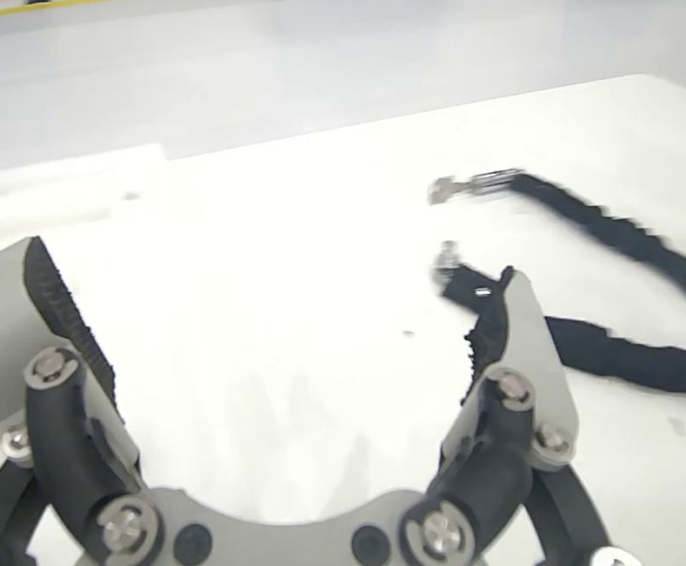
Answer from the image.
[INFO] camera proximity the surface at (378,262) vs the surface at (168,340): the surface at (168,340)
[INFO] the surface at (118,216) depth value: 283 millimeters
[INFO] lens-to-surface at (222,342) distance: 284 millimeters
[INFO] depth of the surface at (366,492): 245 millimeters
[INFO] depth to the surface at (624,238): 398 millimeters
